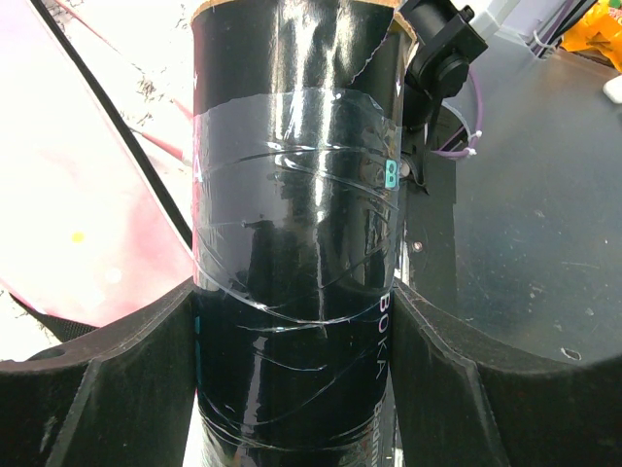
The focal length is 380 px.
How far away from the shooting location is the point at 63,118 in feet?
1.05

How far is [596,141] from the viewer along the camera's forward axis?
22.60 inches

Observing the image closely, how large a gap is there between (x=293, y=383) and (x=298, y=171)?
0.183 ft

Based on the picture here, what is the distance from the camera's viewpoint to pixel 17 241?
0.27 m

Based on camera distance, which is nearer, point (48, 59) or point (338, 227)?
point (338, 227)

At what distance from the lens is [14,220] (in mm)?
278

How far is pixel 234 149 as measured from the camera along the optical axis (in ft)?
0.32

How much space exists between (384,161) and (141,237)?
0.810 ft

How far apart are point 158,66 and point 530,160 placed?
48.5 centimetres

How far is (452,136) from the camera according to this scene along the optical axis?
50.0 centimetres

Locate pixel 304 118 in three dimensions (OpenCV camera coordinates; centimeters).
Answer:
(-0.2, -2.9, 9.2)

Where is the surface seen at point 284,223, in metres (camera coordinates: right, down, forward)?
(-0.007, -0.004, 0.095)

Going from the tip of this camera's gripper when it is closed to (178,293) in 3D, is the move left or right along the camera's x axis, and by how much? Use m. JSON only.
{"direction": "left", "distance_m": 0.039}

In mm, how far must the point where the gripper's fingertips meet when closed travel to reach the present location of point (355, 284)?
51

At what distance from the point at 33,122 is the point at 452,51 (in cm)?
37.1

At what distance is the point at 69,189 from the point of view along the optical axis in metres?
0.29

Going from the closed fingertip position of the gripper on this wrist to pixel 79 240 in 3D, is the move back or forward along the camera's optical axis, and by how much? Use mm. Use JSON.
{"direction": "forward", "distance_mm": 131}

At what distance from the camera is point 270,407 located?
10.3 centimetres

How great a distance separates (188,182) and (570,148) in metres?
0.54

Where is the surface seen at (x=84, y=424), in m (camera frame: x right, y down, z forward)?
(-0.040, 0.033, 0.066)

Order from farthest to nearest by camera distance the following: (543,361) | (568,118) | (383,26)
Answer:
(568,118) → (383,26) → (543,361)

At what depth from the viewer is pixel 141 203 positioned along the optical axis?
0.30 m

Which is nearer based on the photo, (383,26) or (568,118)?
(383,26)

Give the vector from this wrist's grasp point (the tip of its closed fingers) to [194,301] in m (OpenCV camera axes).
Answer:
(-0.032, 0.002, -0.025)

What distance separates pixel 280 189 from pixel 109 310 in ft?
0.77

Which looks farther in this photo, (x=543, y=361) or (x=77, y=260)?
(x=77, y=260)

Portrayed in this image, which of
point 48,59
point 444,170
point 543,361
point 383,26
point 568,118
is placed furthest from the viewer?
point 568,118
